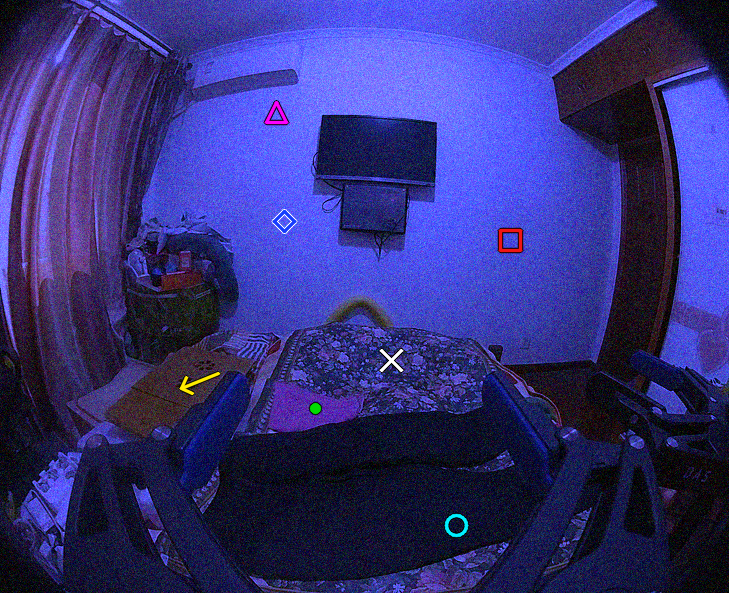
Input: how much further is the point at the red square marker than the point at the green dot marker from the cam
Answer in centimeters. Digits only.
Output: 102.1
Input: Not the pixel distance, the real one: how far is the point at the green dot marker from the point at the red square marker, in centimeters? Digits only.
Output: 165.3
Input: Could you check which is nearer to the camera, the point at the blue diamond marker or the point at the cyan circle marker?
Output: point at the cyan circle marker
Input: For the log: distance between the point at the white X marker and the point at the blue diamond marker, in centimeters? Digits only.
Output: 118.5
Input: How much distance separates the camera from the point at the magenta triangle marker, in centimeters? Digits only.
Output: 153.5
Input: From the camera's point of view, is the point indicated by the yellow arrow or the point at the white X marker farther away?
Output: point at the white X marker
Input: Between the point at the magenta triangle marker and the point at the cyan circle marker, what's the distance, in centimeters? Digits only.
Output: 212.1
